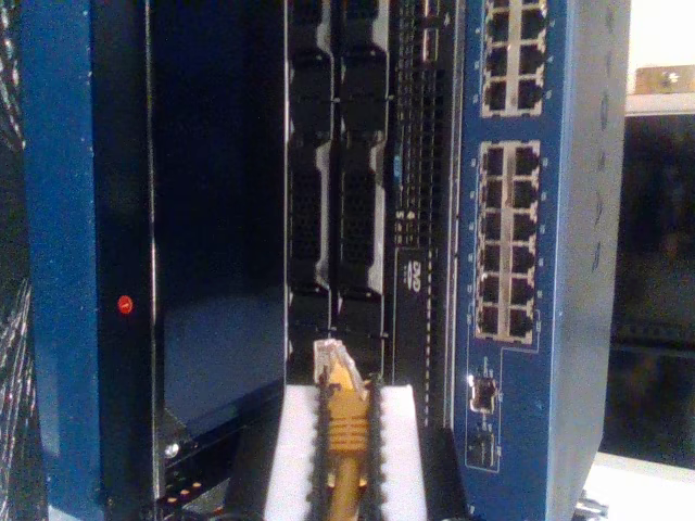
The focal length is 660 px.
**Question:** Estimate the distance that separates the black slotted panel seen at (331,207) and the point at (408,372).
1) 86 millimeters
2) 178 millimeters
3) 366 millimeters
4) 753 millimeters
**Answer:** 1)

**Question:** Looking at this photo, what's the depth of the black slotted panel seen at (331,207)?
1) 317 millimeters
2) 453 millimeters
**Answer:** 1)

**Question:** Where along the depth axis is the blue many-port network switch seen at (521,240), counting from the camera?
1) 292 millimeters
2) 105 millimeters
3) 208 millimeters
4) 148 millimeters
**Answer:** 1)

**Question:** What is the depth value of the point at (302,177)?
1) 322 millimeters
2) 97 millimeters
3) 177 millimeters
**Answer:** 1)

